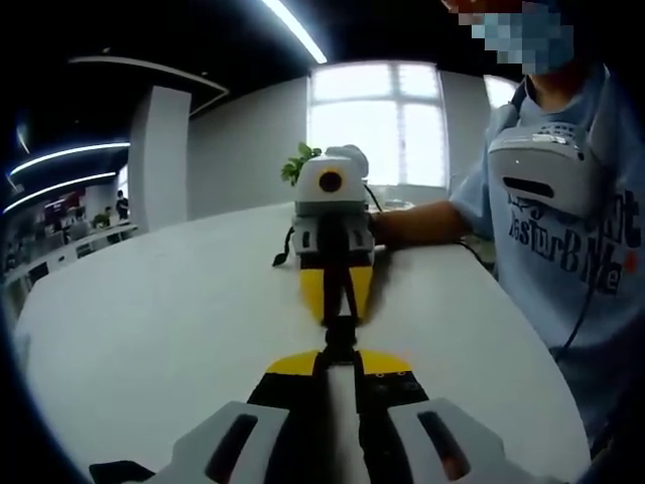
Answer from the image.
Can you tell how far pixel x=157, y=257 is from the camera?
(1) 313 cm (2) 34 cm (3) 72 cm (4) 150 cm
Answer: 2
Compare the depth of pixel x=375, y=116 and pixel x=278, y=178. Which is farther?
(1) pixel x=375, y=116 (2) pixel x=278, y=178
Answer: 2
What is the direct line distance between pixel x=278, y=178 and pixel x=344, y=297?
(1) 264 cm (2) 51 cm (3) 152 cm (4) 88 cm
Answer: 1
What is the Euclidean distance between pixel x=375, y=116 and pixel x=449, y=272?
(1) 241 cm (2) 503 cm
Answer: 1
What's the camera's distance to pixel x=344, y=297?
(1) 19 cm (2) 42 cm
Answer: 1
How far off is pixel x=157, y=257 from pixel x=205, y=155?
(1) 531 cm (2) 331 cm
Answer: 2
